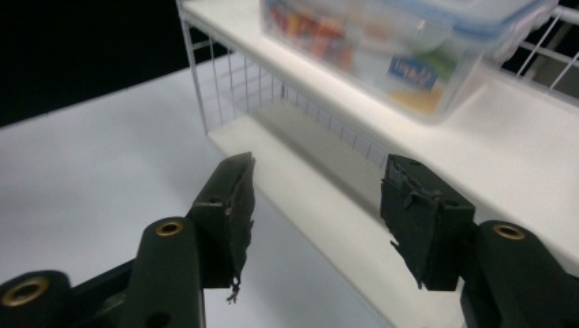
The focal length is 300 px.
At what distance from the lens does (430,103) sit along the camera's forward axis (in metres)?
0.192

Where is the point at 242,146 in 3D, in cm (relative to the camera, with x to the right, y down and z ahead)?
(-6.8, -2.4, 43.3)

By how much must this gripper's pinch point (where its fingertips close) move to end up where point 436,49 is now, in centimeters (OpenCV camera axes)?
(7.8, -7.4, 6.1)

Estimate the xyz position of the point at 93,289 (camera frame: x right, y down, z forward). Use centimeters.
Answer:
(-4.1, 2.6, 6.1)

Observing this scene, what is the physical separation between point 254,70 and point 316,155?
10.58 inches

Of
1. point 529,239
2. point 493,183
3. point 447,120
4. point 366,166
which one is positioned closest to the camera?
point 529,239

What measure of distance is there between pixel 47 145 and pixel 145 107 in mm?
148

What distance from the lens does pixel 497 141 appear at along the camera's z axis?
0.196 m

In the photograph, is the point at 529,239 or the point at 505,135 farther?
the point at 505,135

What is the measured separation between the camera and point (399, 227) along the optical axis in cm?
9.0

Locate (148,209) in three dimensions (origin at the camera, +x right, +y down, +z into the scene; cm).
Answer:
(-17.5, 5.7, 36.8)

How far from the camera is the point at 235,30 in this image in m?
0.285

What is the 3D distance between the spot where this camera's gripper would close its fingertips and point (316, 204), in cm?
26.4

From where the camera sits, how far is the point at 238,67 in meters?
0.605

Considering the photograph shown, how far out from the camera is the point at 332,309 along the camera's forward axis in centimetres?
30.2

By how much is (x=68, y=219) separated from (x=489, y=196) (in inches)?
16.57

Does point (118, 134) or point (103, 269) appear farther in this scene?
point (118, 134)

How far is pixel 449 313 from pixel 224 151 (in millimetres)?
331

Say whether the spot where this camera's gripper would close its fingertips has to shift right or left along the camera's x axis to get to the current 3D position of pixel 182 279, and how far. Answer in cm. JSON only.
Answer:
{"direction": "left", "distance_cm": 2.8}

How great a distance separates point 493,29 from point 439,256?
5.52 inches

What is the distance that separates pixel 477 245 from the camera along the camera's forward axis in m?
0.066

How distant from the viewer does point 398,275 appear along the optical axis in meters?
0.315

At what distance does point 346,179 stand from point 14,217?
1.336 feet

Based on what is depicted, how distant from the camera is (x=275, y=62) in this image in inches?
9.88

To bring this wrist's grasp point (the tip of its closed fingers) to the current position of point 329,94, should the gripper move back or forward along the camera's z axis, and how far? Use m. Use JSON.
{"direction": "forward", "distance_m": 0.108}

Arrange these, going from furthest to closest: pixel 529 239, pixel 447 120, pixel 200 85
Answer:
pixel 200 85 > pixel 447 120 > pixel 529 239
